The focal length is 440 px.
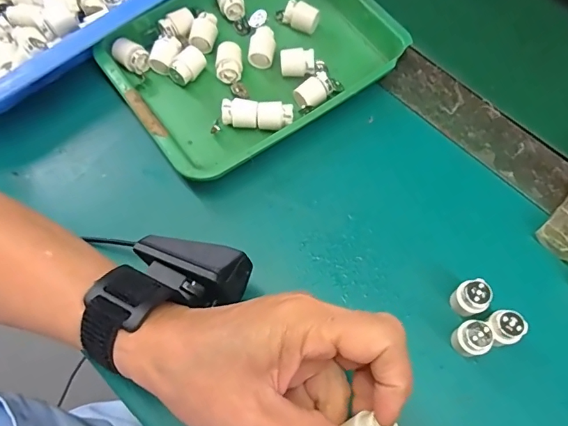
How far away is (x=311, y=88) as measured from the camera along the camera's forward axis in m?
0.354

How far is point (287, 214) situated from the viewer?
32.7cm

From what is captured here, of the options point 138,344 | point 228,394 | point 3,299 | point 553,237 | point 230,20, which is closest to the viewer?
point 228,394

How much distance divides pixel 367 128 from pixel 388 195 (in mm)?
61

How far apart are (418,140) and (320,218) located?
4.12 inches

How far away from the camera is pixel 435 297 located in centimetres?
30.3

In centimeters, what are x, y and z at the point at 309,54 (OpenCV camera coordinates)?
(2.1, -12.6, 36.5)

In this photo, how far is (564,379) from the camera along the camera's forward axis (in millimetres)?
274

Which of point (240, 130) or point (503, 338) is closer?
point (503, 338)

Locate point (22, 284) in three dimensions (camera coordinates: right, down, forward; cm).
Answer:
(-14.1, 3.9, 24.3)

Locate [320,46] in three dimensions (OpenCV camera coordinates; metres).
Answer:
(0.033, -0.145, 0.399)

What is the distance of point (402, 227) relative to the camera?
12.83 inches

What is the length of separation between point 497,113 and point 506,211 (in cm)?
8.8

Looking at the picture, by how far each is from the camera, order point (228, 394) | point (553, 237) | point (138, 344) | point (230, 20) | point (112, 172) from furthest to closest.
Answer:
1. point (230, 20)
2. point (112, 172)
3. point (553, 237)
4. point (138, 344)
5. point (228, 394)

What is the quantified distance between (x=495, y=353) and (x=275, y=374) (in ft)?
0.571

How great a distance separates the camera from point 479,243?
0.321 meters

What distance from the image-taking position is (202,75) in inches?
15.04

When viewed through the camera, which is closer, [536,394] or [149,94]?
[536,394]

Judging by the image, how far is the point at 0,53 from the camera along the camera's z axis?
375 mm

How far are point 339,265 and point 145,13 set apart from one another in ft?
0.849

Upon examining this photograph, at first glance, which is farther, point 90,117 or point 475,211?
point 90,117

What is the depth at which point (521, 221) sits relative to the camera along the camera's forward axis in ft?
1.069

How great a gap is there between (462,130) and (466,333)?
17.0 centimetres
